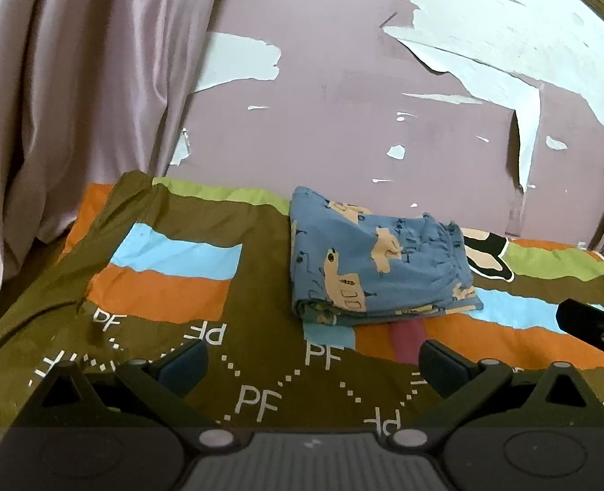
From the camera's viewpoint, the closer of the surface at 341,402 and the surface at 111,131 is the surface at 341,402.
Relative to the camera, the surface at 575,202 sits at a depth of fifty-five centimetres.
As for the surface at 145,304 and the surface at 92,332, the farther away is the surface at 145,304.
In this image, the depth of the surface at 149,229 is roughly thirty-six centimetres.
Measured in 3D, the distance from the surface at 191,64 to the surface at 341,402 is forty-two centimetres.
